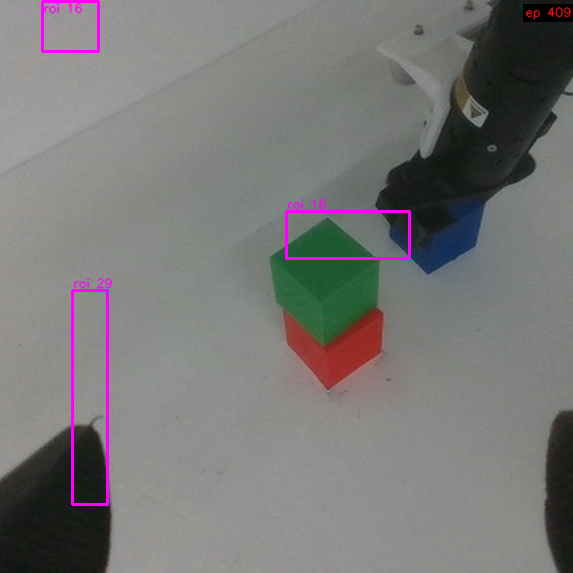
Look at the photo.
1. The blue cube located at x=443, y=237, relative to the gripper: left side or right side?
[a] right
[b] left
a
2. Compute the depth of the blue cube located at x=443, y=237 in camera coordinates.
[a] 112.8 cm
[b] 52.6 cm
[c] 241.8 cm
b
